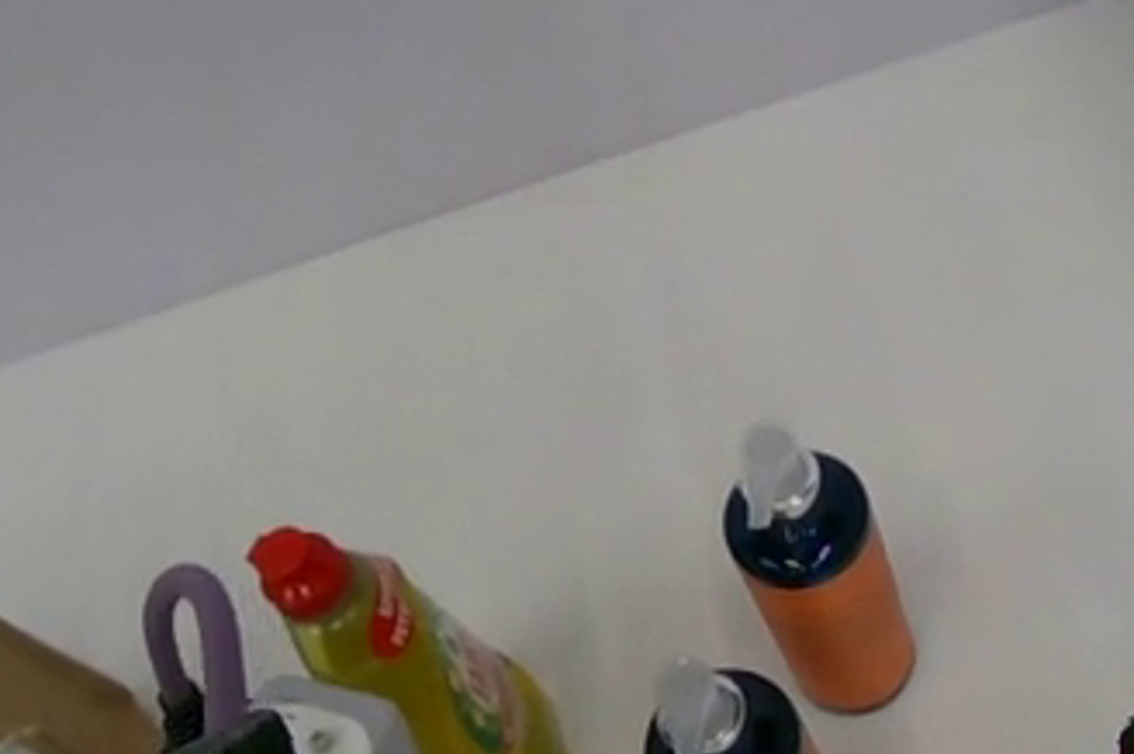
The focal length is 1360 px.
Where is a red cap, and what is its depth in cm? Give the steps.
Location: (299, 565)
Edges: (264, 534), (332, 602)
Size in the image = sqrt((332 - 264)**2 + (602 - 534)**2) = 96 px
Physical size ~ 3.3 cm
Distance from the camera = focal length * physical size / size in the image = 1360 * 3.3 / 96 = 46.8 cm
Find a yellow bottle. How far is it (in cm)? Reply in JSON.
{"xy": [368, 634], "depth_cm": 48.2}
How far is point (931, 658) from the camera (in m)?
0.604
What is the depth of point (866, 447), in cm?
66.7
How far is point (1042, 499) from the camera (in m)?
0.629
